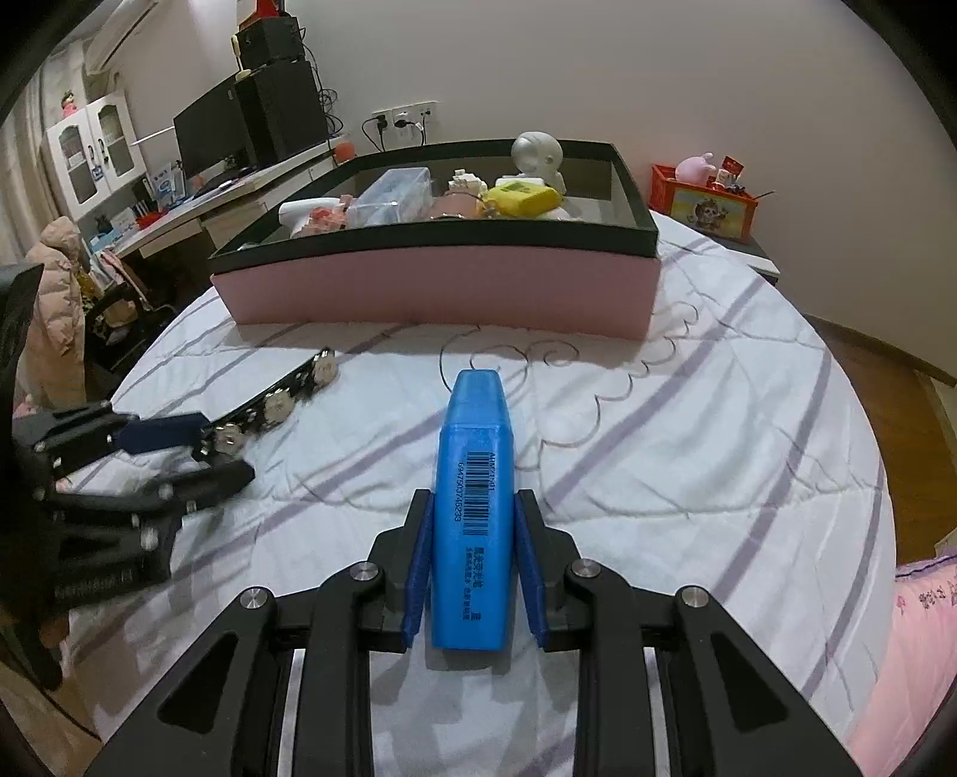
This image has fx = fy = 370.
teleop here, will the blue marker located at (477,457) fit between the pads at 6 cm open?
yes
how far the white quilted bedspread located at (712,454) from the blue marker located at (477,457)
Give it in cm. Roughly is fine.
9 cm
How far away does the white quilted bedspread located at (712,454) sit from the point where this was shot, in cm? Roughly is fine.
12 cm
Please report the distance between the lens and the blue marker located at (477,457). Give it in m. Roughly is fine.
0.11 m
